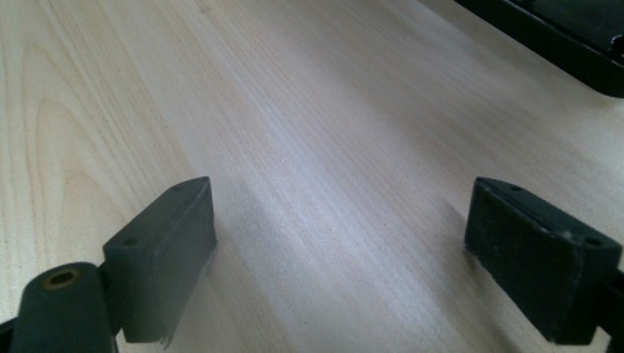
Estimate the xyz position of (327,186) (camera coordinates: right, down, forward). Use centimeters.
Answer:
(0.6, 0.4, 11.2)

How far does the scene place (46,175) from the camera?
11.5 centimetres

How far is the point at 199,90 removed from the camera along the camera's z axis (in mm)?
134

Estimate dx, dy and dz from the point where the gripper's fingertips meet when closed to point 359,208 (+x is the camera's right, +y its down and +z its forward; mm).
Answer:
(7, 4, -5)

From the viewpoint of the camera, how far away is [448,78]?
13.5 cm

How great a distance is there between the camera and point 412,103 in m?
0.129

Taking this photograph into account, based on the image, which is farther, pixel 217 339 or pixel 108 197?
pixel 108 197

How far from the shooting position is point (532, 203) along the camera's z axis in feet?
0.237

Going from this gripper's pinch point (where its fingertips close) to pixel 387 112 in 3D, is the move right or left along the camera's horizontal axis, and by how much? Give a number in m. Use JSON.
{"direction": "right", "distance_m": 0.021}

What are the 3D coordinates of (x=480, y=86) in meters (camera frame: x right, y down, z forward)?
(0.070, -0.037, 0.132)

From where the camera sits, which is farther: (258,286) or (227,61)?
(227,61)

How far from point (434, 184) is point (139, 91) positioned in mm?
124

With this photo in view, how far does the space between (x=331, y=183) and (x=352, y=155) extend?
0.55 inches

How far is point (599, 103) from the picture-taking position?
12.7cm

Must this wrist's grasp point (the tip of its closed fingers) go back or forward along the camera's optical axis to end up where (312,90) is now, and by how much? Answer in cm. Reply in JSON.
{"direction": "forward", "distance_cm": 2.1}

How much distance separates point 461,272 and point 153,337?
0.084 m

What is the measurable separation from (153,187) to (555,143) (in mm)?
148

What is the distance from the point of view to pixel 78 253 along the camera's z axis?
101 mm

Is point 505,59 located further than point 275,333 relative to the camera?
Yes

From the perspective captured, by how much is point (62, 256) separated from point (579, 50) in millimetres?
204

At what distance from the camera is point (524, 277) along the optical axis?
69mm

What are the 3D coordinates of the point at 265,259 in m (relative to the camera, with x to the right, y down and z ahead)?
(-0.014, 0.026, 0.100)

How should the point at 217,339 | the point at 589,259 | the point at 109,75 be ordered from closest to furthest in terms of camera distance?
the point at 589,259 < the point at 217,339 < the point at 109,75

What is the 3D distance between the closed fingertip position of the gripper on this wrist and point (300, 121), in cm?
3.3

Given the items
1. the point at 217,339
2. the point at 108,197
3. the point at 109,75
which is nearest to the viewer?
the point at 217,339

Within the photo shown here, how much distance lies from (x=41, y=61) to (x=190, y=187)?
0.404 ft

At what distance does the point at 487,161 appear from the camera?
115 millimetres
